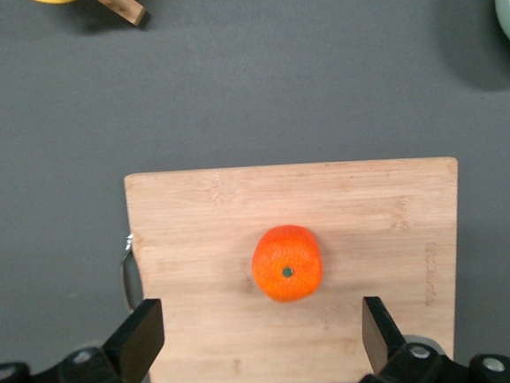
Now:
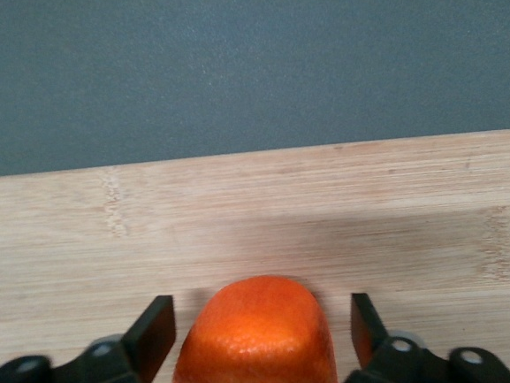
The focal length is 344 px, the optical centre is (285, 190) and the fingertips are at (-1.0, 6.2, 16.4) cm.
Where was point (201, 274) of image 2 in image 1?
[257, 224]
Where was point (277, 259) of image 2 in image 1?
[294, 218]
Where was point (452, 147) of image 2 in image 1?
[380, 166]
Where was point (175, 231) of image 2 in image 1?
[245, 202]
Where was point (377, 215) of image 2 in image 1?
[344, 198]
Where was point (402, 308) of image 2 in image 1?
[355, 243]
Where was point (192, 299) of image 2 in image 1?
[252, 237]
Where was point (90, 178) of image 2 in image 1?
[205, 175]
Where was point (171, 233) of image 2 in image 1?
[243, 204]
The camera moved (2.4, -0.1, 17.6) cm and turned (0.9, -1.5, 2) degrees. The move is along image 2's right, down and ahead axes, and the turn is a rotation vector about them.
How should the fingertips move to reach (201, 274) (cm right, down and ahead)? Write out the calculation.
In image 1: (257, 224)
Lens distortion: small
With the camera's turn undone = (257, 224) rotated by (-0.9, 1.5, -2) degrees = (267, 230)
Shift in x = 267 - 201 = 66 px
Pixels from centre = 267 - 285 = -18 px
Depth = (focal length × move right - pixels from centre × move ahead) / shift = (344 × 2.4 - (-18) × 17.6) / 66 = (825.6 - (-316.8)) / 66 = 1142.4 / 66 = 17.3 cm
Right of the camera = (x - centre x) × depth / focal length = (201 - 285) × 17.3 / 344 = -4.2 cm
Down from the camera = (y - centre y) × depth / focal length = (274 - 190) × 17.3 / 344 = 4.2 cm
Offset = (right, down, depth) - fingertips = (-4.2, 4.2, 17.3) - (-1.0, 6.2, 16.4) = (-3.2, -2.0, 0.9) cm
Would the fingertips close on that exact spot? no
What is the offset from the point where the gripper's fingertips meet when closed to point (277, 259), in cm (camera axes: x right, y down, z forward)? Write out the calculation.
In image 1: (294, 218)
Lens distortion: small
With the camera's turn undone = (294, 218) rotated by (-0.9, 1.5, -2) degrees = (304, 223)
Shift in y = 223 - 259 = -36 px
Pixels from centre = 223 - 190 = 33 px
Depth = (focal length × move down - pixels from centre × move ahead) / shift = (344 × (-0.1) - 33 × 17.6) / (-36) = (-34.4 - 580.8) / (-36) = -615.2 / (-36) = 17.1 cm
Right of the camera = (x - centre x) × depth / focal length = (277 - 285) × 17.1 / 344 = -0.4 cm
Down from the camera = (y - centre y) × depth / focal length = (259 - 190) × 17.1 / 344 = 3.4 cm
Offset = (right, down, depth) - fingertips = (-0.4, 3.4, 17.1) - (-1.0, 6.2, 16.4) = (0.6, -2.8, 0.7) cm
Would the fingertips close on that exact spot? no
